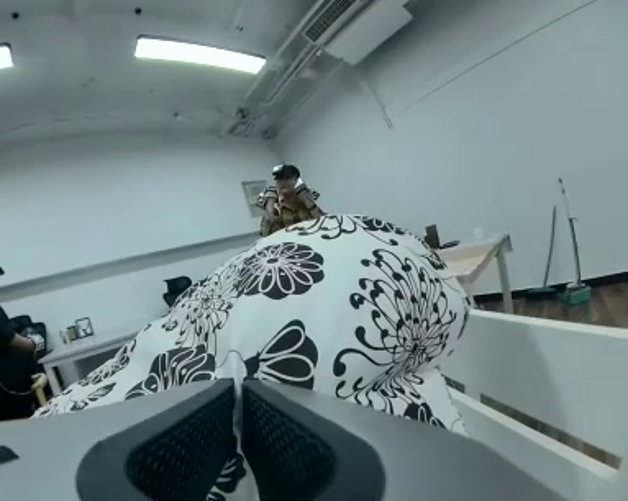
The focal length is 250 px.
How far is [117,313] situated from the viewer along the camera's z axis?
1.994 metres

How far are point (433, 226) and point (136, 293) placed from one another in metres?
2.842

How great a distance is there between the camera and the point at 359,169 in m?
3.147

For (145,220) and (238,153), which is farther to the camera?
(238,153)

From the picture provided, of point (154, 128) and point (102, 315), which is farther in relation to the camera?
point (154, 128)

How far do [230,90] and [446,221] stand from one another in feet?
9.945

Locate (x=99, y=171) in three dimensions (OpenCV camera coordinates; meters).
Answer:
(-2.323, -0.937, 1.986)

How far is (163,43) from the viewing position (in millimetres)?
1306

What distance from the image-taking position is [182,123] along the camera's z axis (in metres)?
2.701

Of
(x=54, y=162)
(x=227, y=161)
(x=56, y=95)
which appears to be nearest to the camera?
(x=56, y=95)

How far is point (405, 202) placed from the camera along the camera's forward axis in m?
2.868

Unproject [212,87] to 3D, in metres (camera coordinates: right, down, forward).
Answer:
(-1.161, -2.088, 2.583)

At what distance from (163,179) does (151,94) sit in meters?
1.061

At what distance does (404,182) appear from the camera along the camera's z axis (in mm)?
2830

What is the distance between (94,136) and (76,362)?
2602 millimetres

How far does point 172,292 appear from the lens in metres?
2.176

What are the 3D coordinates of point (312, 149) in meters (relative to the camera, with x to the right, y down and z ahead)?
(0.019, -1.476, 3.535)

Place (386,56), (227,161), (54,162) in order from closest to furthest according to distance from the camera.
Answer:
(54,162) < (386,56) < (227,161)

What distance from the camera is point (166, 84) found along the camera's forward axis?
7.112 ft

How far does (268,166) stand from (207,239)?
1624 millimetres

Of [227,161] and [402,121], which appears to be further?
[227,161]

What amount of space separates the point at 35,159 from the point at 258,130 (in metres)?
3.116

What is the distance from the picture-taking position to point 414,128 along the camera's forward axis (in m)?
2.584
